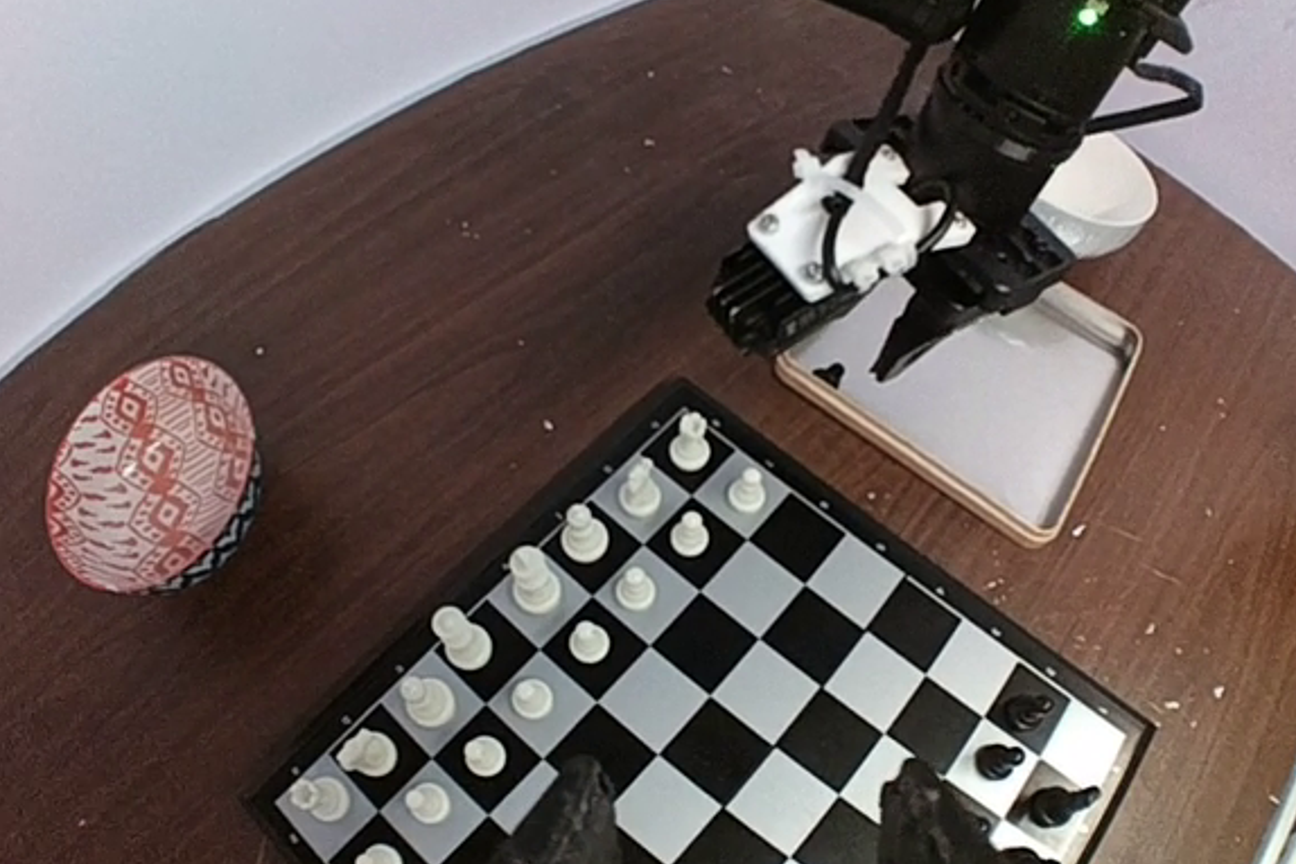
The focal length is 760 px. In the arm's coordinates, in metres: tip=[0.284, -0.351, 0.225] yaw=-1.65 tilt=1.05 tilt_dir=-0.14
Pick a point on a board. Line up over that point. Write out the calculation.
Board: at (807, 655)
Spot straight below the gripper: (688, 845)
Error right in the image ≈ 0.046 m
Error up in the image ≈ 0.079 m
Image right, in the arm's axes = (cos(yaw), sin(yaw)) = (cos(-1.65), sin(-1.65)) = (-0.079, -0.997)
Image up, in the arm's axes = (-sin(yaw), cos(yaw)) = (0.997, -0.079)
Move = error right * image right + error up * image up = 0.046 * (-0.079, -0.997) + 0.079 * (0.997, -0.079) = (0.075, -0.052) m
Goal = tip + move = (0.284, -0.351) + (0.075, -0.052) = (0.359, -0.403) m
Length of the move = sqrt(0.075^2 + (-0.052)^2) = 0.091 m
Lined up already (within 0.02 m)? 0.091 >= 0.02, so no
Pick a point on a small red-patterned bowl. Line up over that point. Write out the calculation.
Small red-patterned bowl: at (156, 474)
Spot straight below the gripper: (688, 845)
Error right in the image ≈ -0.277 m
Error up in the image ≈ 0.132 m
Image right, in the arm's axes = (cos(yaw), sin(yaw)) = (cos(-1.65), sin(-1.65)) = (-0.079, -0.997)
Image up, in the arm's axes = (-sin(yaw), cos(yaw)) = (0.997, -0.079)
Move = error right * image right + error up * image up = -0.277 * (-0.079, -0.997) + 0.132 * (0.997, -0.079) = (0.153, 0.266) m
Goal = tip + move = (0.284, -0.351) + (0.153, 0.266) = (0.437, -0.085) m
Length of the move = sqrt(0.153^2 + 0.266^2) = 0.307 m
Lined up already (within 0.02 m)? 0.307 >= 0.02, so no
